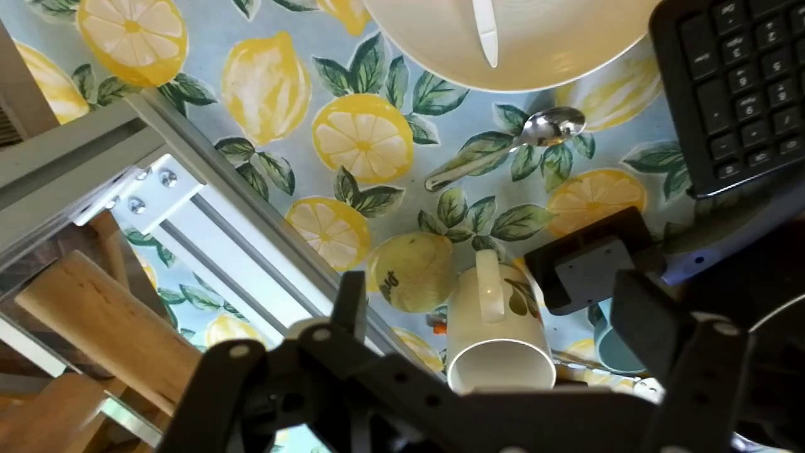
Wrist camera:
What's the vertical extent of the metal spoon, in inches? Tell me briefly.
It's 1.0 inches tall.

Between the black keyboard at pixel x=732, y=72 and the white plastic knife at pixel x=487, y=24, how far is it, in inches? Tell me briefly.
It comes to 6.0 inches.

